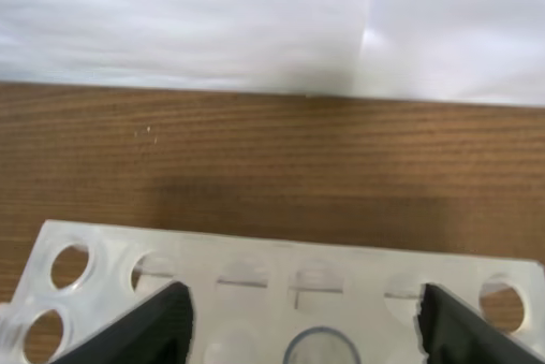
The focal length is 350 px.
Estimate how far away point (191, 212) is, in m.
0.230
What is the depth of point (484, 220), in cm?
22.6
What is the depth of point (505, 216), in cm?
22.7
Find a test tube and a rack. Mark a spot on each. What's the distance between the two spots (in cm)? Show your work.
Test tube: pixel (322, 358), depth ≈ 11.8 cm
Rack: pixel (284, 279), depth ≈ 12.4 cm
Offset in the image plane ≈ 2.8 cm
Depth offset = 12.4 - 11.8 = 0.6 cm
Total distance = √(offset in the image plane² + depth offset²) = √(2.8² + 0.6²) = 2.9 cm
